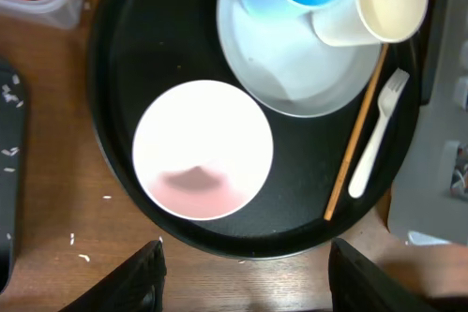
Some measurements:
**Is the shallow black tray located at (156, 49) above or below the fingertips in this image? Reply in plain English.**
The shallow black tray located at (156, 49) appears above the fingertips in the image.

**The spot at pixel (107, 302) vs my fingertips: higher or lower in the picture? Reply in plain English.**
In the picture, the spot at pixel (107, 302) appears lower than the fingertips.

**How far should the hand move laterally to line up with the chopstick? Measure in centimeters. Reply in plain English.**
I'd say 14.4 centimetres to the right.

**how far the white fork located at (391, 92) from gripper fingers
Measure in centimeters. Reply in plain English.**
It measures 33.7 centimetres.

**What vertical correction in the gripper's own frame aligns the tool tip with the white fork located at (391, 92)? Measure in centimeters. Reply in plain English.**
Move the gripper 2.9 centimetres down.

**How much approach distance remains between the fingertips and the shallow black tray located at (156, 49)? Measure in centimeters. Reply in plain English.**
It's 21.9 centimetres.

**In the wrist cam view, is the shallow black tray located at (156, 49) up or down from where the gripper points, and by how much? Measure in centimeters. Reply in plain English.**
Moving 3.1 centimetres up aligns it.

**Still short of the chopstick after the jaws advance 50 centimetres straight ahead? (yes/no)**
no

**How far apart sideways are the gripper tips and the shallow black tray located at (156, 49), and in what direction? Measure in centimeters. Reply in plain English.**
Looks like 8.5 centimetres to the left.

